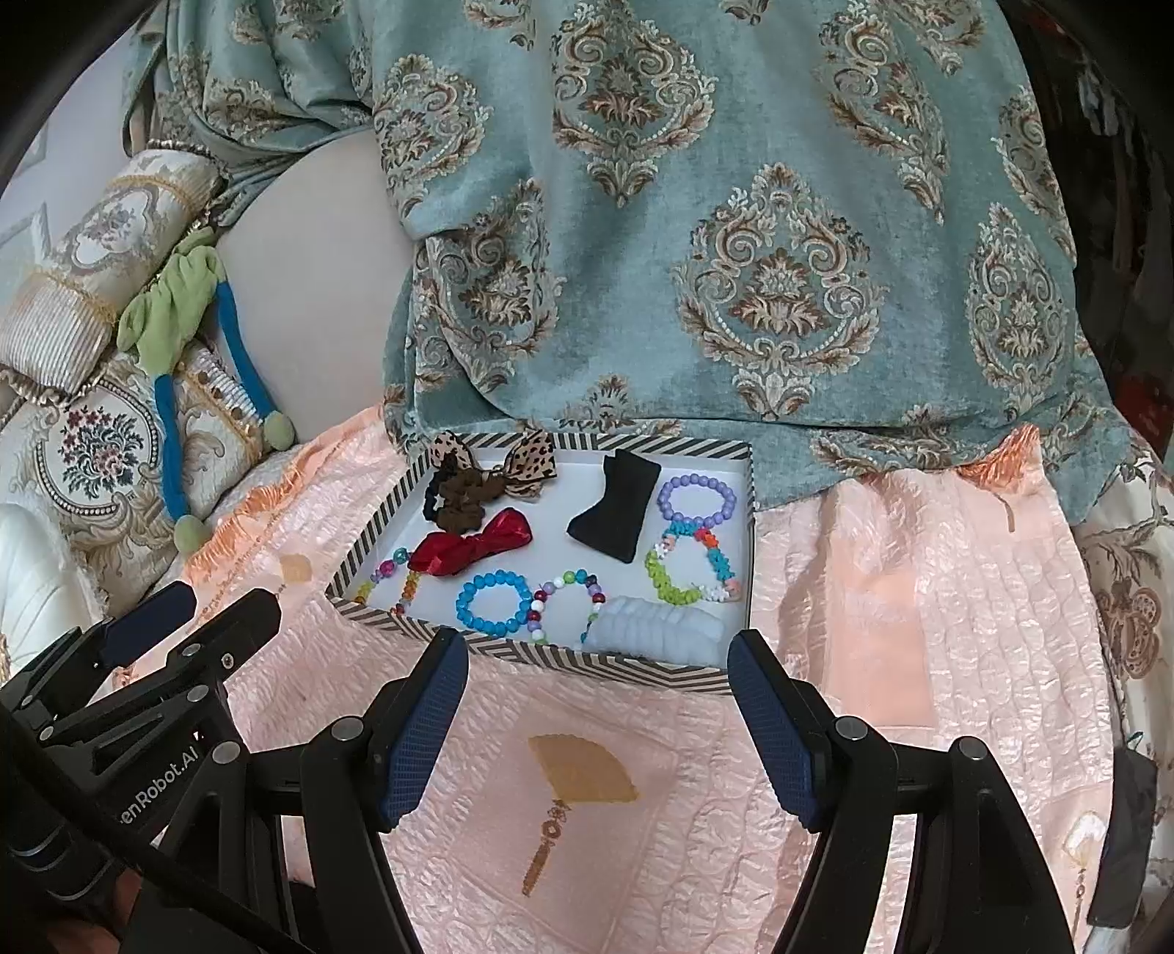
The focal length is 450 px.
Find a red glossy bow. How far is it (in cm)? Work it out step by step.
Position in the image: (442, 555)
Endpoints: (408, 564), (528, 525)
Size in the image = sqrt((528 - 408)**2 + (564 - 525)**2) = 126 px
Real size ~ 10.9 cm
Depth = focal length * real size / size in the image = 450 * 10.9 / 126 = 38.9 cm
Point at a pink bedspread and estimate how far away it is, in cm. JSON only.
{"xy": [935, 601], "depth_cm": 27.2}
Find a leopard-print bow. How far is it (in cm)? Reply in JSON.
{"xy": [527, 468], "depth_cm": 43.2}
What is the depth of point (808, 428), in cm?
42.5
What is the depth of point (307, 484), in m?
0.512
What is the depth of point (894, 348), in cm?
34.6
